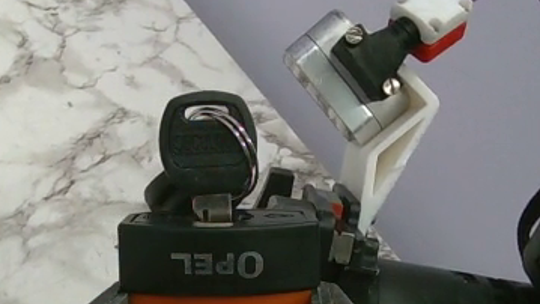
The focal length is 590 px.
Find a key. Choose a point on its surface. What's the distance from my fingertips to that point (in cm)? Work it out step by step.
Where the fingertips would meet: pixel (222, 296), depth ≈ 14.9 cm
Key: pixel (206, 136), depth ≈ 13.3 cm
Ahead = object depth - fingertip depth = 13.3 - 14.9 = -1.6 cm
Right of the fingertips ≈ -0.3 cm
Down from the fingertips ≈ -3.8 cm
Straight-line distance = √(ahead² + right² + down²) = √((-1.6)² + (-0.3)² + (-3.8)²) = 4.1 cm
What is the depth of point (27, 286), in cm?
37.8
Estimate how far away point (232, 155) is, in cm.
13.5
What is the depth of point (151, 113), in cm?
52.3
